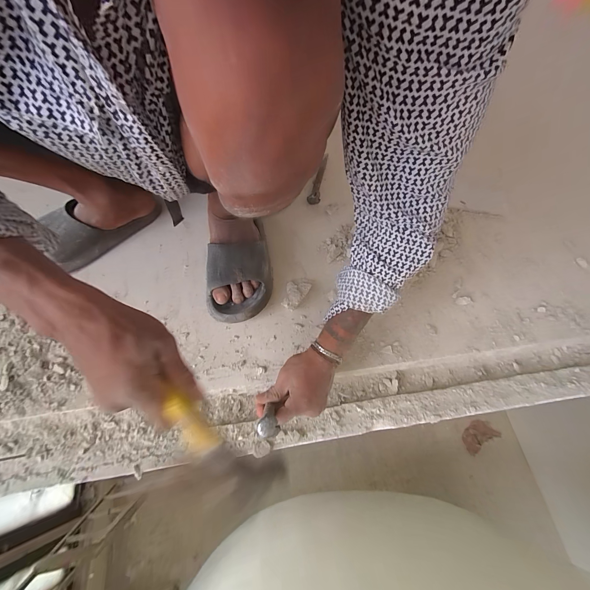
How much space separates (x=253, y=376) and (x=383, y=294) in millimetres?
257

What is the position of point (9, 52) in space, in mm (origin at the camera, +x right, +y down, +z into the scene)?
(-184, -157, 177)

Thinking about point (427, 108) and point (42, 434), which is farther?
point (42, 434)

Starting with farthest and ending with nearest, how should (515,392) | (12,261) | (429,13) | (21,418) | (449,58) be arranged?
(515,392) > (21,418) > (12,261) > (449,58) > (429,13)

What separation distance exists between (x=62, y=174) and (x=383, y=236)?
0.501 m

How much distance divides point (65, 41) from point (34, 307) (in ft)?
0.633

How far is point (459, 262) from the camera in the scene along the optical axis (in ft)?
1.950

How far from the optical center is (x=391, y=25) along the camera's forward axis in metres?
0.178

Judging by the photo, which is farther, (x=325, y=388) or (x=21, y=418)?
(x=21, y=418)

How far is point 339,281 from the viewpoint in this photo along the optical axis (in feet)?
1.286

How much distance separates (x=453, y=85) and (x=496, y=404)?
1.712 ft

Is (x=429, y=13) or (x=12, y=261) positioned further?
(x=12, y=261)

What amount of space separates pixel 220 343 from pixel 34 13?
41.6cm

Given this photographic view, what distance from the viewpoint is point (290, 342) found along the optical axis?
0.495 metres

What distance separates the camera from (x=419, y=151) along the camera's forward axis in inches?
10.11

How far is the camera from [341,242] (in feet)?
1.913

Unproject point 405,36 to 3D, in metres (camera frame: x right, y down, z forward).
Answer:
(0.074, -0.174, 0.184)

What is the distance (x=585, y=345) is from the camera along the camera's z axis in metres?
0.594

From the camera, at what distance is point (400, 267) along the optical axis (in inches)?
13.64

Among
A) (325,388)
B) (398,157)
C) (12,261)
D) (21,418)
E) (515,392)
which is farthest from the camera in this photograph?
(515,392)

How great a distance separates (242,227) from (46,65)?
0.337 m

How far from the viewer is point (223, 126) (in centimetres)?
14.5

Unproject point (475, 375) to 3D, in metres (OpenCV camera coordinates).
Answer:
(0.360, 0.162, 0.548)
